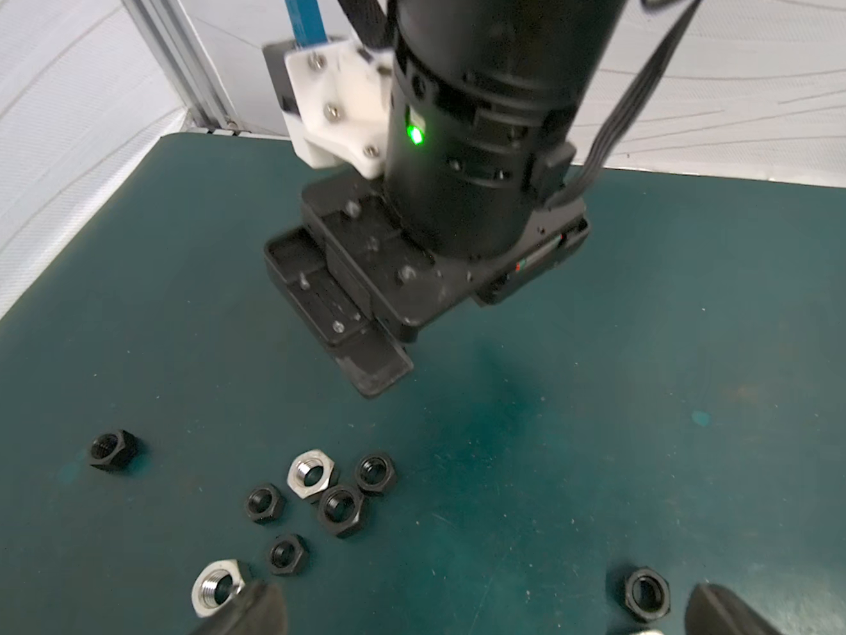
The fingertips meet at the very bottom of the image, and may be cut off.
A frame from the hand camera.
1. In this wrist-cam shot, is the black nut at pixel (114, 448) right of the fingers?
no
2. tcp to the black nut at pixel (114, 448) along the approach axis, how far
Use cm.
14.3cm
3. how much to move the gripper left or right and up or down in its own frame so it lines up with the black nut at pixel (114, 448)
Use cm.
left 21.8cm, down 6.7cm
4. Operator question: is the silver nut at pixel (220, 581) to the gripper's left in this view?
yes
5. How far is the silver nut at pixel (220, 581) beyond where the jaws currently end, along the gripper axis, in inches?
3.3in
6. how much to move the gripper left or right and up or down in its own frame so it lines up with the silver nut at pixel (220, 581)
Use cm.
left 13.2cm, down 9.9cm
